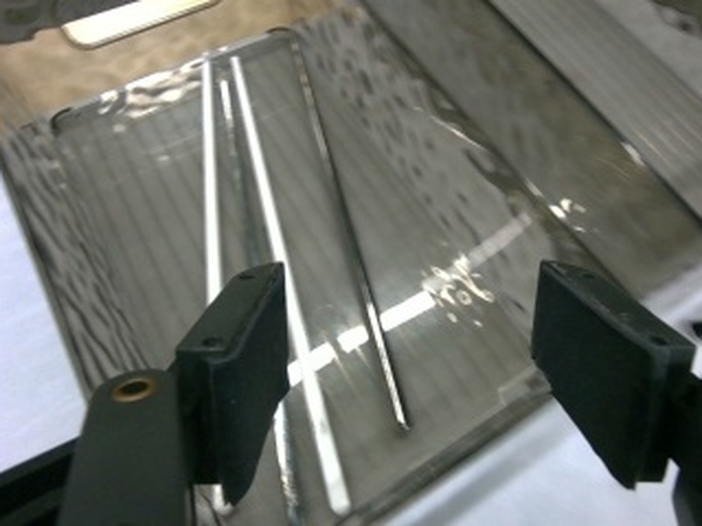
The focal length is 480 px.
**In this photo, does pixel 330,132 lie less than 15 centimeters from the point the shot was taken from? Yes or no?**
no

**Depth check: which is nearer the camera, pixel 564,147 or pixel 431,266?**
Should be pixel 564,147.

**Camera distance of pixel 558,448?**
Approximately 20 centimeters.

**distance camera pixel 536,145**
Roughly 22 centimeters from the viewpoint.

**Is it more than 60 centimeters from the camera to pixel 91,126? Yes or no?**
no

